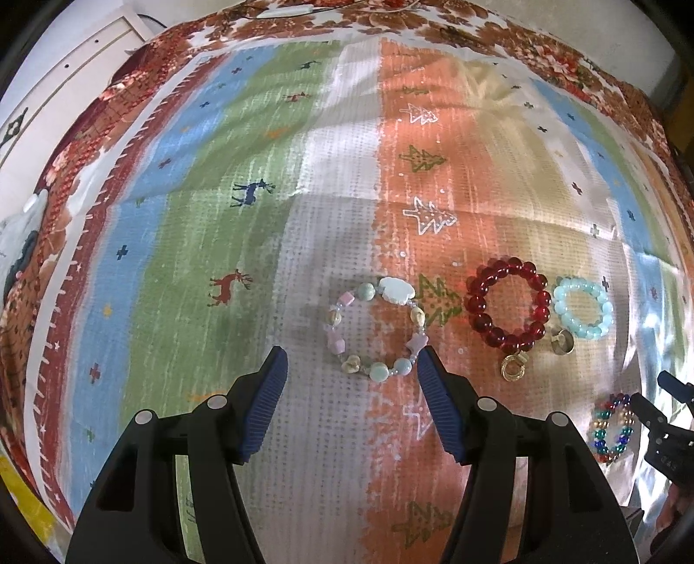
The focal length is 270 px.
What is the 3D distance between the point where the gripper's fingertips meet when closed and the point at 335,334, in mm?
31

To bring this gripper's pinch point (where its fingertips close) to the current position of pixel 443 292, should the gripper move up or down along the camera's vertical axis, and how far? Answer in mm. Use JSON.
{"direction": "up", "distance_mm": 31}

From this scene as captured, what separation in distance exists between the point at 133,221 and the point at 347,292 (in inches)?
8.84

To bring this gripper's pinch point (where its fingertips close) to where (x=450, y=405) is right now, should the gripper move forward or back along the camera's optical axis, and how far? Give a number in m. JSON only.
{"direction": "back", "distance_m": 0.056}

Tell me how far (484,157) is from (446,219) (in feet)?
0.328

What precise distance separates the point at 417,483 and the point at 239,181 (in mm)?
260

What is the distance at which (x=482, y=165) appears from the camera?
0.214 meters

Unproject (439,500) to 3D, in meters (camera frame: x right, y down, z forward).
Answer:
(0.055, 0.135, 0.121)

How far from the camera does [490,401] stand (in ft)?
0.234

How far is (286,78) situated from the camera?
0.886ft

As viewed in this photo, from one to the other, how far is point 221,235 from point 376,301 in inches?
4.95

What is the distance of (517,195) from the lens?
0.201m

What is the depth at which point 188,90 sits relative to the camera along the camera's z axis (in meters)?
0.283

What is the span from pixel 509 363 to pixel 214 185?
0.893 ft

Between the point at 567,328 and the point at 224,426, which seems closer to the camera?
the point at 224,426

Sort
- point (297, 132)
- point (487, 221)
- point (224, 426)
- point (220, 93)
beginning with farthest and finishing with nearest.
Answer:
point (220, 93)
point (297, 132)
point (487, 221)
point (224, 426)

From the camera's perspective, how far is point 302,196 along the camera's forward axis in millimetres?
196

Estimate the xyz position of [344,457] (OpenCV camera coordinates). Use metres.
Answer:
(-0.004, 0.099, 0.131)

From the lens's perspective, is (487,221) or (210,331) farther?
(487,221)

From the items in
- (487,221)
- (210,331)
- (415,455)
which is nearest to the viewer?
(415,455)

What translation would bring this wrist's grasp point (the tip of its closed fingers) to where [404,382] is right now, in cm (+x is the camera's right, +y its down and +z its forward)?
(3.2, 2.3, 2.0)

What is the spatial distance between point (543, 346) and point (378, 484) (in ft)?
0.486

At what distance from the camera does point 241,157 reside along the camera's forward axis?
0.212 m

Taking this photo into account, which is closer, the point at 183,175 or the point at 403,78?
the point at 183,175

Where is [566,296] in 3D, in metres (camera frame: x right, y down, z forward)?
(0.178, 0.008, 0.169)

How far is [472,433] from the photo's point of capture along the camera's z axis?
0.206 ft

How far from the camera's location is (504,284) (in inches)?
6.82
